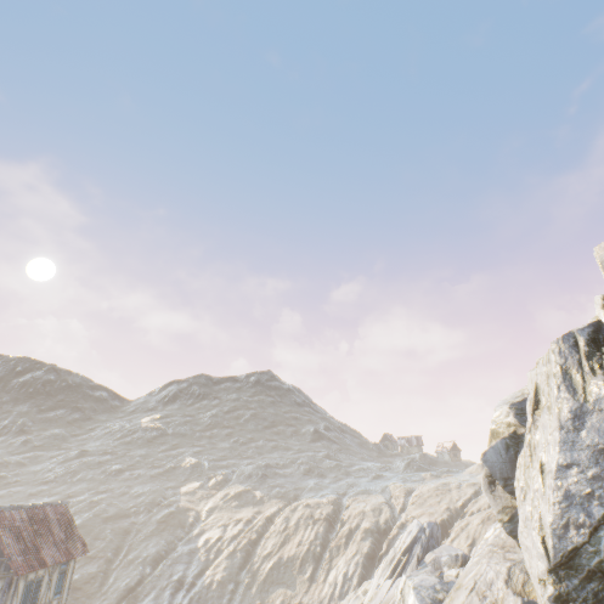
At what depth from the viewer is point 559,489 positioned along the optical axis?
16865 mm

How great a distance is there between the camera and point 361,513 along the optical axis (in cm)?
5612

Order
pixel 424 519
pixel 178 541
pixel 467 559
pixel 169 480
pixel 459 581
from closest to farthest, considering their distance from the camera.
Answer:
pixel 459 581 < pixel 467 559 < pixel 424 519 < pixel 178 541 < pixel 169 480

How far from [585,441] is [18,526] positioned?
99.5 feet

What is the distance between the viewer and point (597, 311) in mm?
20269

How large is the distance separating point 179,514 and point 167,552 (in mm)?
8553

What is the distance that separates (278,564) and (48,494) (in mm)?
44614

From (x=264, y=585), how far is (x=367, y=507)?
60.0 feet

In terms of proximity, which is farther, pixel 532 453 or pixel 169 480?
pixel 169 480

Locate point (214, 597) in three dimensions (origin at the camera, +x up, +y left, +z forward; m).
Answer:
(-31.27, 8.98, 45.38)

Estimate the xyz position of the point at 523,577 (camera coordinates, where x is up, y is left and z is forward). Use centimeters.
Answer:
(-1541, -1261, 2245)

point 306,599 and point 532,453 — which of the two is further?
point 306,599

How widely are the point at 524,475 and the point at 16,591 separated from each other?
27.6 meters

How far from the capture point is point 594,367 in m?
17.4

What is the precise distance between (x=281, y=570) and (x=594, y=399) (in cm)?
4398

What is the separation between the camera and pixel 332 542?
2006 inches

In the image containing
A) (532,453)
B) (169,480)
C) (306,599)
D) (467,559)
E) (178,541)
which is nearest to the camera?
(532,453)

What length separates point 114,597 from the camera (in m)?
46.2

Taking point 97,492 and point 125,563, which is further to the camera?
point 97,492

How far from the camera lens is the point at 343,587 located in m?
43.1

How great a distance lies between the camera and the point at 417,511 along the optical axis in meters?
54.5

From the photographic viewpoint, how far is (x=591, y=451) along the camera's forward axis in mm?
16126

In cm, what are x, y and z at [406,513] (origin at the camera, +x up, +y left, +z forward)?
(-2847, -1462, 5471)
